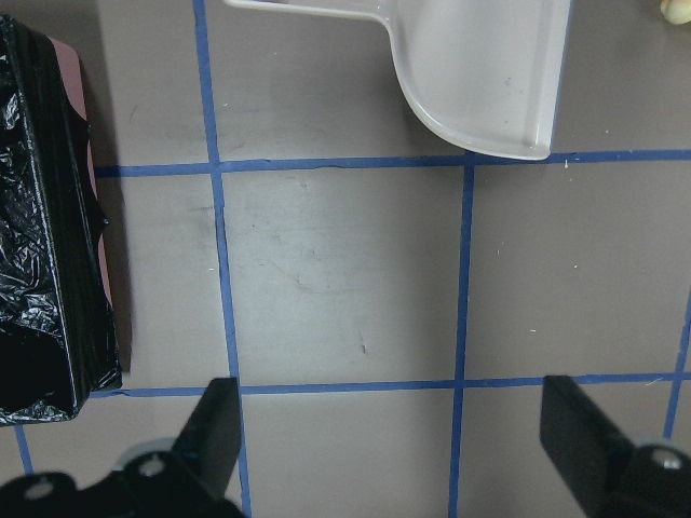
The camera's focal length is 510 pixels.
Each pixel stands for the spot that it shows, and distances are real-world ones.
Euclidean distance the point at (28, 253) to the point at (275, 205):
0.21 m
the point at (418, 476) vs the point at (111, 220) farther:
the point at (418, 476)
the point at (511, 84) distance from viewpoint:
0.45 m
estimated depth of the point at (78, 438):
0.55 m
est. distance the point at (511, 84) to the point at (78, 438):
0.57 m
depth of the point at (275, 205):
0.48 m
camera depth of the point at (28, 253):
0.42 m
